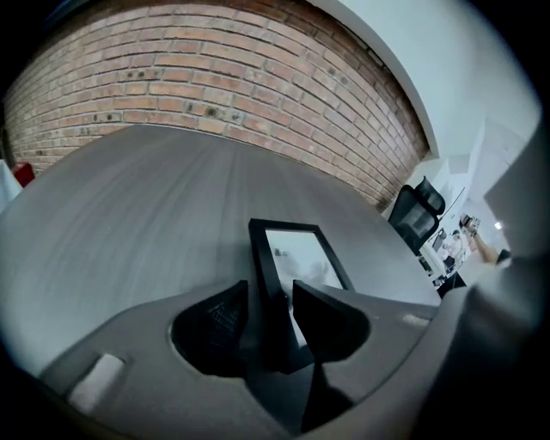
- Depth to the spot at 226,143, please. Give it in cm. Roughly is fine. Write numbers in words.
- forty-two centimetres
- What's the camera depth reading for the spot at 255,186? Give it in cm. Roughly is fine. Write numbers in words.
- twenty-six centimetres
- Depth of the spot at 302,205 from the viewer? Give it in cm. Roughly is fine. Write numbers in words.
- twenty-eight centimetres
- depth check: the spot at 180,226 beyond the spot at 259,206? (yes/no)
- no
- Can you measure the spot at 180,226 to the spot at 255,186? Give it in cm. Roughly is fine. Write numbers in words.
- seventeen centimetres
- The spot at 259,206 from the spot at 216,199, distance? Give it in cm. Roughly is fine. Write numbers in words.
- seven centimetres
- What is the distance between the camera and the spot at 335,228? Give it in cm. Roughly is fine. Write numbers in words.
- twenty-seven centimetres
